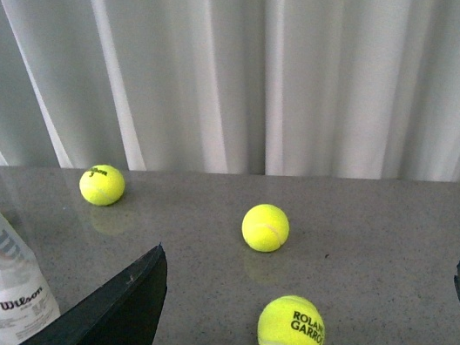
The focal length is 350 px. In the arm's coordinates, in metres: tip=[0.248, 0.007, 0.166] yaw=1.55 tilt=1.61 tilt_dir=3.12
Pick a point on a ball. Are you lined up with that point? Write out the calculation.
Ball: pixel (291, 331)
Going straight down, the gripper lands: below the image
Offset right in the image ≈ 0.000 m
Offset up in the image ≈ 0.145 m
Image right, in the arm's axes = (cos(yaw), sin(yaw)) = (cos(1.55), sin(1.55)) = (0.021, 1.000)
Image up, in the arm's axes = (-sin(yaw), cos(yaw)) = (-1.000, 0.021)
Move = offset right × image right + offset up × image up = 0.000 × (0.021, 1.000) + 0.145 × (-1.000, 0.021) = (-0.145, 0.003) m
Target = tip + move = (0.248, 0.007) + (-0.145, 0.003) = (0.103, 0.010) m
Distance to move = √((-0.145)² + 0.003²) = 0.145 m
Lined up (within 0.02 m)? 0.145 ≥ 0.02, so no
